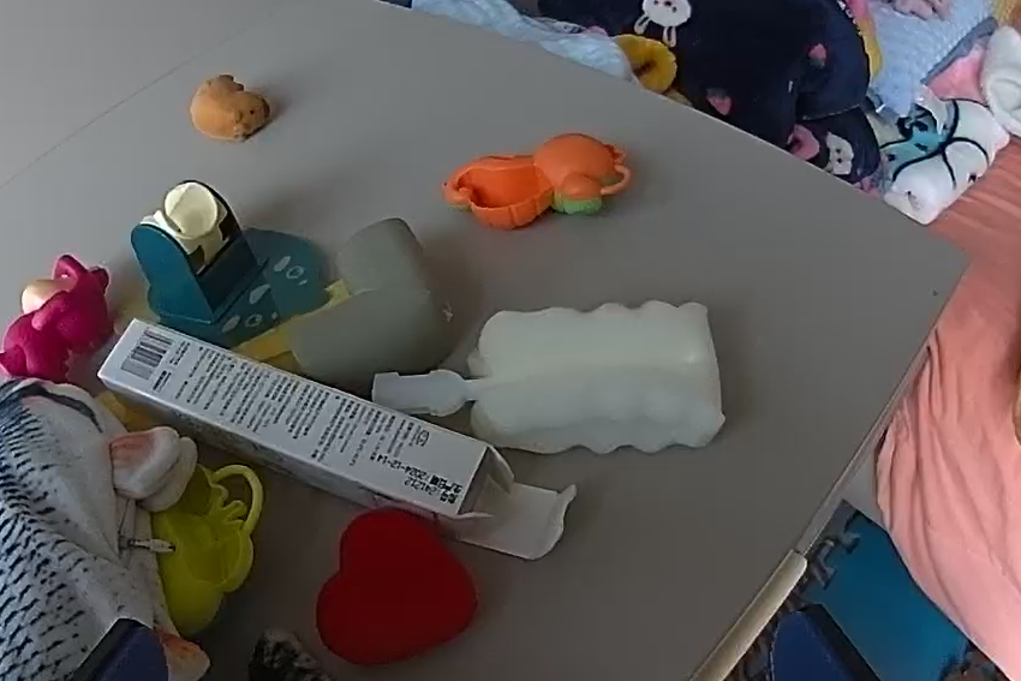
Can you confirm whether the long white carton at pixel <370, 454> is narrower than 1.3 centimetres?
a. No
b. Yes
a.

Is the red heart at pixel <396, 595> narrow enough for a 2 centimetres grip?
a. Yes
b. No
b.

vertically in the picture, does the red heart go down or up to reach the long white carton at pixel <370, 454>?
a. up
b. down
a.

